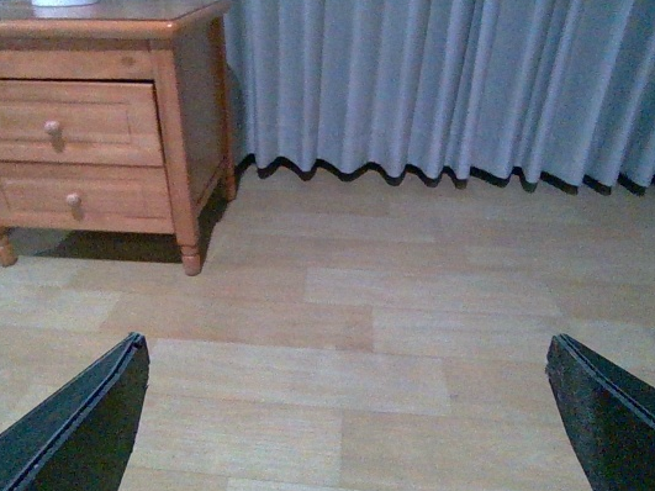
Q1. From the camera's point of view, which is nearer: the point at (591, 163) or the point at (154, 128)?
A1. point at (154, 128)

Q2. Find the depth of the point at (607, 17). Measure in millimetres. Leave out the unit.
A2. 1144

Q3. I want to know how far the point at (68, 471) is from the camera. Measure in millimetres. Leave out the unit.
A3. 71

Q4. How far into the scene is the point at (576, 189), counting from the camera in millimetres? Leave out the unit.
A4. 1427

Q5. From where this photo was taken, how far away is the point at (366, 190) in millimetres? Leave out the unit.
A5. 1393

Q6. Tell me the distance from the viewpoint to the point at (381, 286). Measure in millimetres. Leave out the unit.
A6. 1026

Q7. What distance is there between the point at (591, 163) and the point at (607, 17) in millimetres? Leave out the unit.
A7. 387

